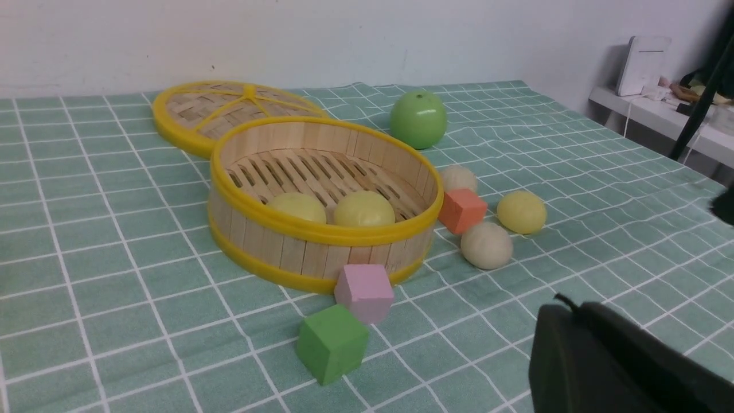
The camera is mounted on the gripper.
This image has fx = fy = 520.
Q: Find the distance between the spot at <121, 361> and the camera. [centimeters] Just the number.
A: 32.5
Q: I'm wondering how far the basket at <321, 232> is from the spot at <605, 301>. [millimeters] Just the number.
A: 292
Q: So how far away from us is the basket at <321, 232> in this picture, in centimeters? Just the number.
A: 39.1
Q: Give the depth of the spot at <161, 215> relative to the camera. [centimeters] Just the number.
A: 45.7
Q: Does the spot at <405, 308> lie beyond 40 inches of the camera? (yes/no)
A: no
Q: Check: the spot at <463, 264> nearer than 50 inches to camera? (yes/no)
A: yes
